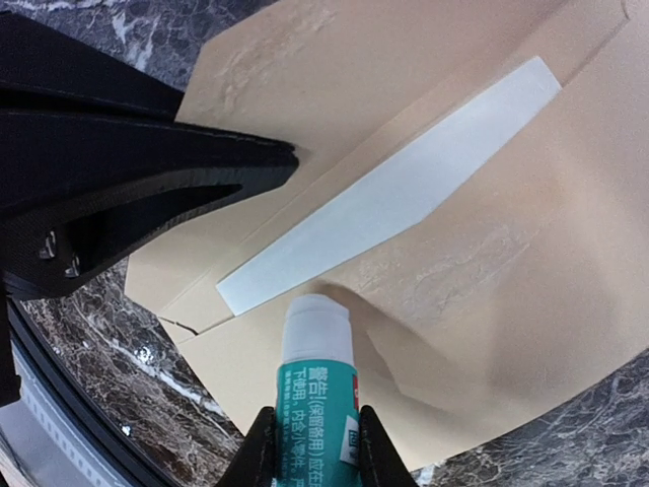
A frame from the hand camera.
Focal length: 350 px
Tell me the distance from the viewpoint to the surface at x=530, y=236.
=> around 8.9 cm
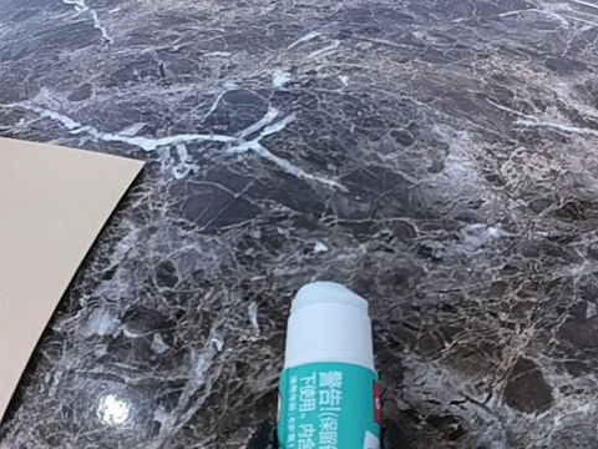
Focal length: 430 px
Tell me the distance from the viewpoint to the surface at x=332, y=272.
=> around 13.4 cm
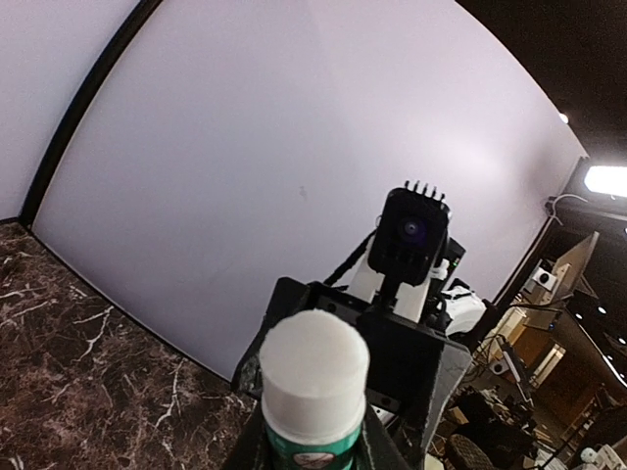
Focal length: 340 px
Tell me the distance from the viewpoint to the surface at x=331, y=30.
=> around 57.7 cm
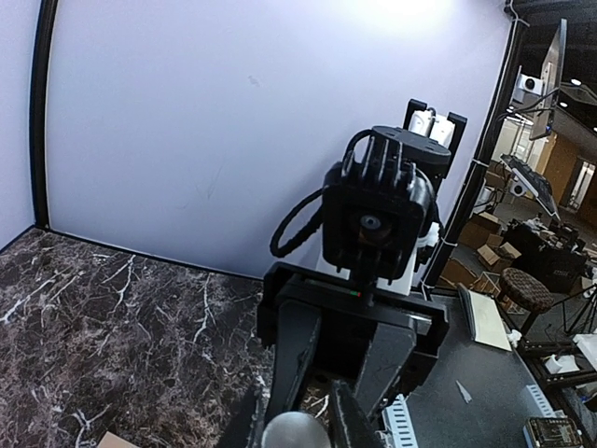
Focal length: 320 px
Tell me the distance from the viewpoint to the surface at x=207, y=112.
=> around 58.9 cm
